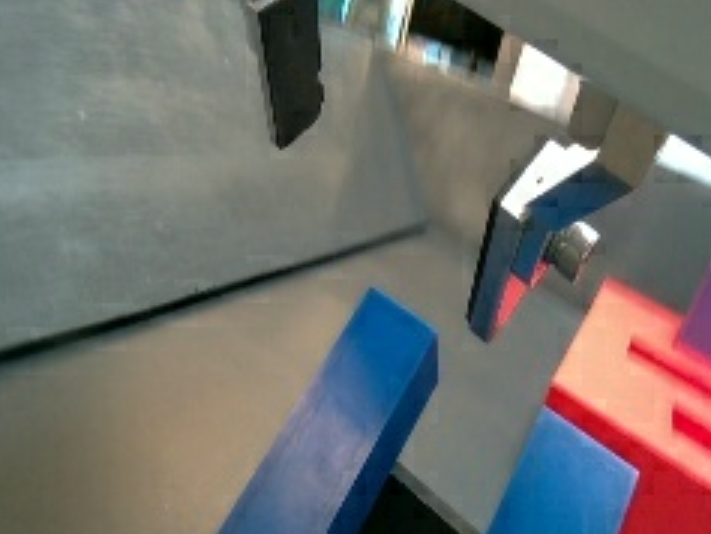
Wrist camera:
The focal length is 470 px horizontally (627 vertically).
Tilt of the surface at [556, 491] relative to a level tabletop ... 39°
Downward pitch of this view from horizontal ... 20°
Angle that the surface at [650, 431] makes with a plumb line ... 89°
